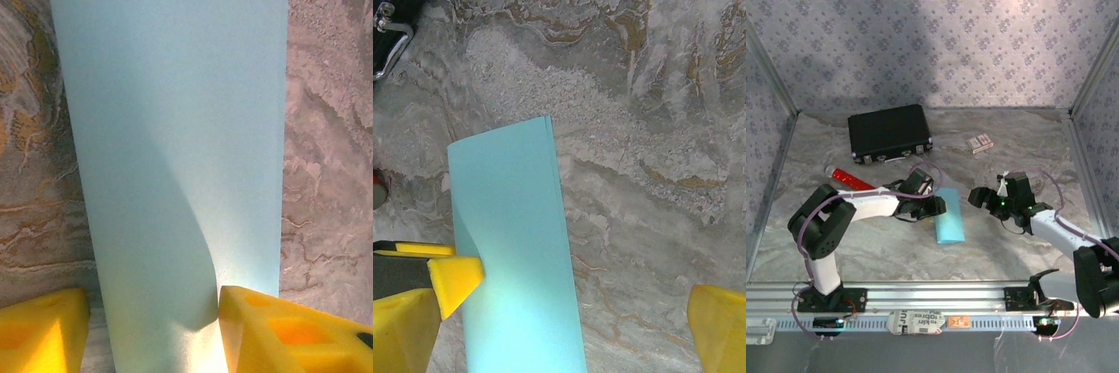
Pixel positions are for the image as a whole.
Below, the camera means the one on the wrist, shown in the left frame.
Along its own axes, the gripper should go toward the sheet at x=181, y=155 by 0.8 cm right and 4.3 cm up.
